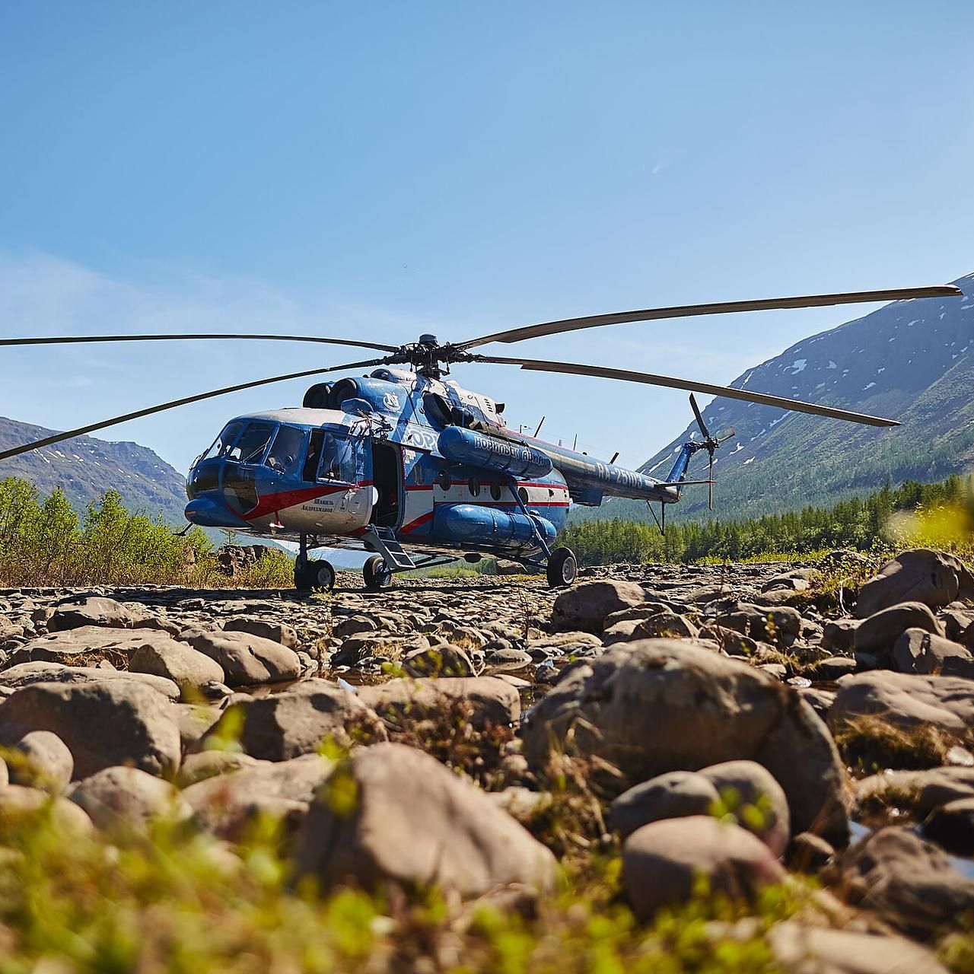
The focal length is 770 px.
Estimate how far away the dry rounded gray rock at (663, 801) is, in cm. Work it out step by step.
Opposite edges: (607, 818), (716, 788)
Physical span ≈ 38.2 cm
Span in the image = √((716 − 607)² + (818 − 788)²) = 113 px
Depth = focal length × physical span ÷ span in the image = 770 × 38.2 ÷ 113 = 260.3 cm
